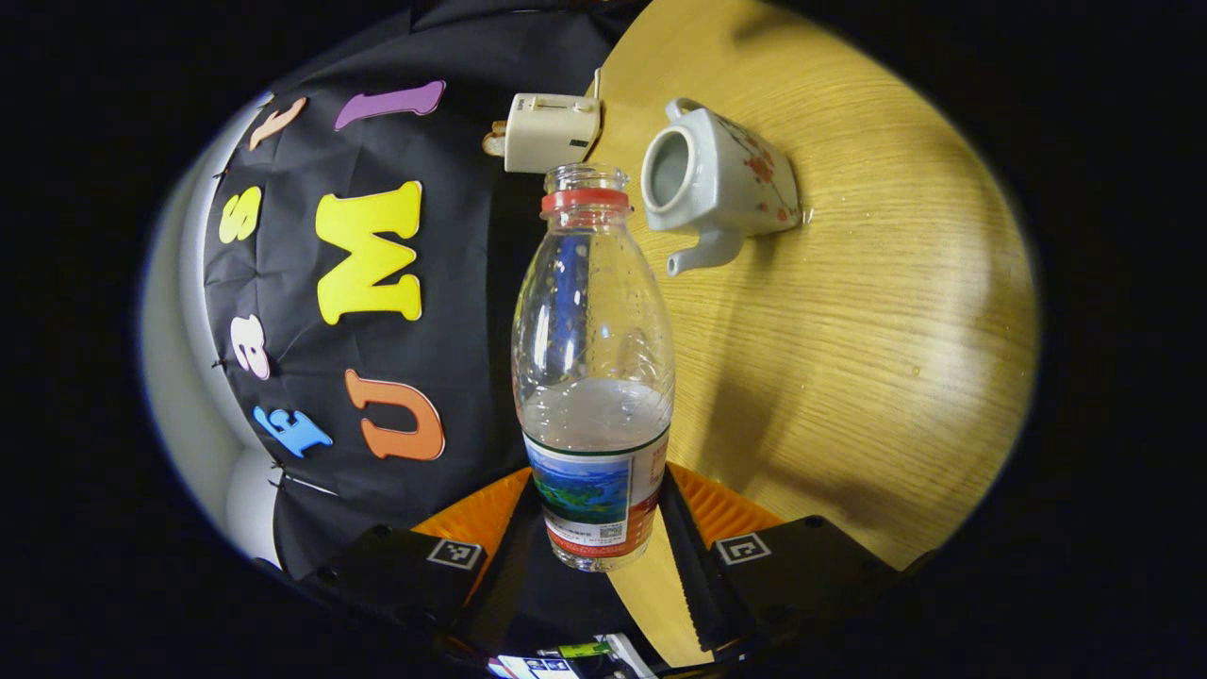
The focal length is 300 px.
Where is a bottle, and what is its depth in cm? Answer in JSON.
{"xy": [592, 359], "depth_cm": 9.1}
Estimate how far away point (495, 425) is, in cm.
64.4
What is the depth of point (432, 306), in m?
0.53
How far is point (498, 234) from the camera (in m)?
0.53
